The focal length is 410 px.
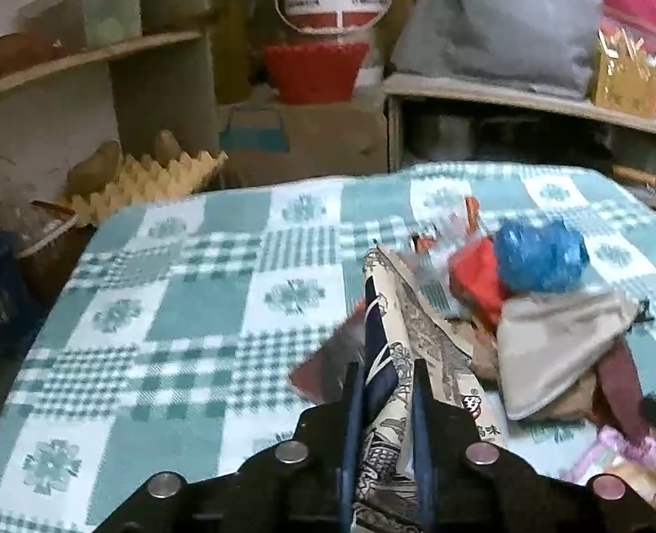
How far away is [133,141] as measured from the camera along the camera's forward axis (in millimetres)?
845

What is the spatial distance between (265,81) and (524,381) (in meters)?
1.060

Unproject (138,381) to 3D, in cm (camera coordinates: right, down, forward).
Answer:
(-13.6, 7.9, 26.3)

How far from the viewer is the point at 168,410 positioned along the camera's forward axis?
241mm

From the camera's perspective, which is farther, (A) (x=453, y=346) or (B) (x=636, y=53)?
(B) (x=636, y=53)

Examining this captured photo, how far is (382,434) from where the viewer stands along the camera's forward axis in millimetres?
101

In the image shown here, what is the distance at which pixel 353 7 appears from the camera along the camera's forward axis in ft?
2.831

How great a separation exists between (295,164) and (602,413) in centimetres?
71.9

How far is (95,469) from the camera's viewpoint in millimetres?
201

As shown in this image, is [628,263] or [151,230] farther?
[151,230]

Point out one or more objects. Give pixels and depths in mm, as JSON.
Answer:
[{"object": "counter", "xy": [171, 342], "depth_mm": 294}, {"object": "printed grey-and-brown foil wrapper", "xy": [386, 430], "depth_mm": 101}]

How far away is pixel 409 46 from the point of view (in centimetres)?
93.0

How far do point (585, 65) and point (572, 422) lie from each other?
868mm

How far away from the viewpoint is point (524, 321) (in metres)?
0.217

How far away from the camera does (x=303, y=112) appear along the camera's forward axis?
765 mm

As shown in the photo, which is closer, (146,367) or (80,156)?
(146,367)

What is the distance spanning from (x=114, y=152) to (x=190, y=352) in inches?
25.81

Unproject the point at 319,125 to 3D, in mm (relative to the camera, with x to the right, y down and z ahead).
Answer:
(-20, -270, 764)
